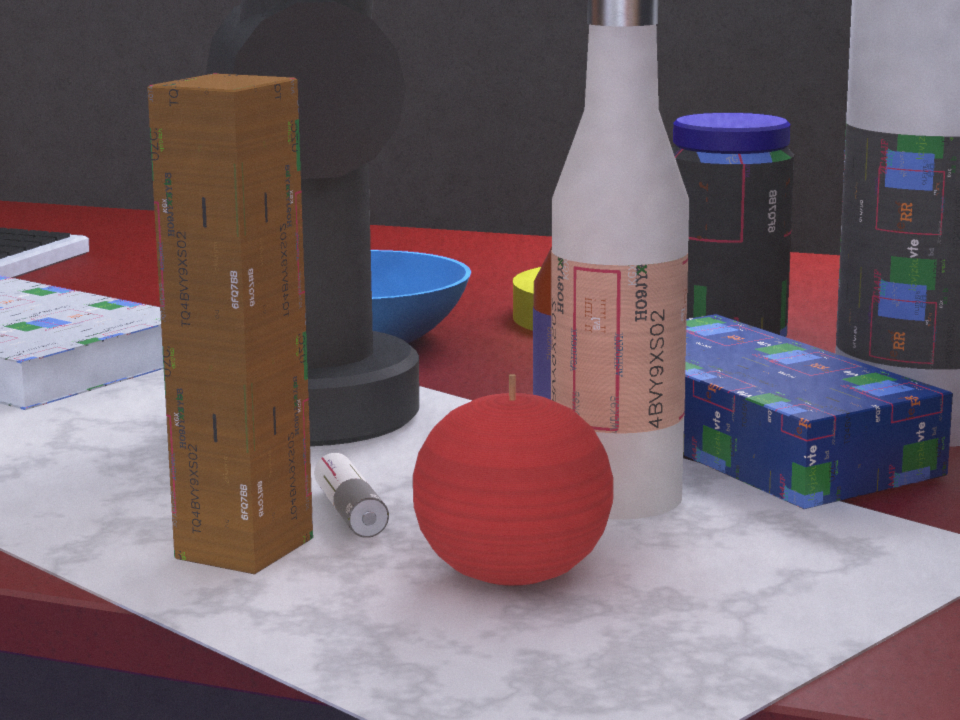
How far away from the viewer does the box near 232,316 sit?
70.6 cm
Say the depth of the bottle near 623,266.
76.1 cm
What depth would a depth sensor at the camera report for the surface at 204,381?
72.0 cm
how far is it the battery near 351,495 to the box near 232,316
11.1 cm
What depth would a depth sensor at the camera report for the surface at 131,327?
102.1 cm
Is the separation between the surface at 407,640 and the camera under 48 cm? Write 1 for yes and 0 for no.
0
Guess how far the battery near 351,495 is from the lens.
77.5 cm
Say whether the surface at 913,149 is located less than 30 cm from the camera that shot this. Write 1 for yes and 0 for no.
0
